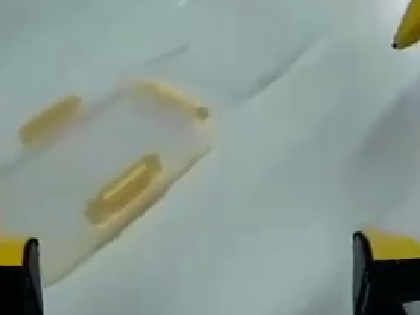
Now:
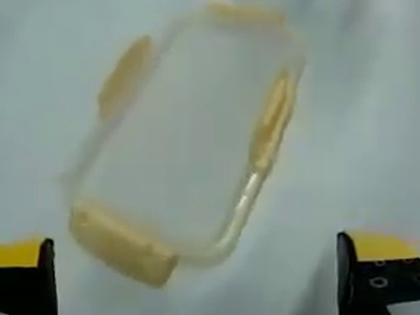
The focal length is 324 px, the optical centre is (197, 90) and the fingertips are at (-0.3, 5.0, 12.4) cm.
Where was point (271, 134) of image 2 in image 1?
[119, 207]
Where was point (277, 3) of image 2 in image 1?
[219, 96]
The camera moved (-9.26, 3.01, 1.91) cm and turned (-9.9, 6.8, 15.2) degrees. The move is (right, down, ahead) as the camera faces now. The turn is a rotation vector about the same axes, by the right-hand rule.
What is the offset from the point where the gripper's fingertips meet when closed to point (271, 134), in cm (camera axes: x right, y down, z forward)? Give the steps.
Same point in image 1: (119, 207)
Lens distortion: noticeable, but triangulation still works here
Without the rotation = (119, 207) rotated by (9.9, -6.8, -15.2) degrees = (108, 171)
Parallax in x = 108 − 271 = -163 px
Pixels from centre = 108 − 197 = -89 px
Depth = (focal length × move right − pixels from centre × move ahead) ÷ parallax = (324 × (-9.26) − (-89) × 1.91) ÷ (-163) = (-3000.24 − (-169.99)) ÷ (-163) = -2830.25 ÷ (-163) = 17.4 cm
Right of the camera ≈ 4.1 cm
Down from the camera ≈ 2.5 cm
Offset = (right, down, depth) − fingertips = (4.1, 2.5, 17.4) − (-0.3, 5.0, 12.4) = (4.4, -2.5, 5.0) cm
Is that point where the fingertips would close? no
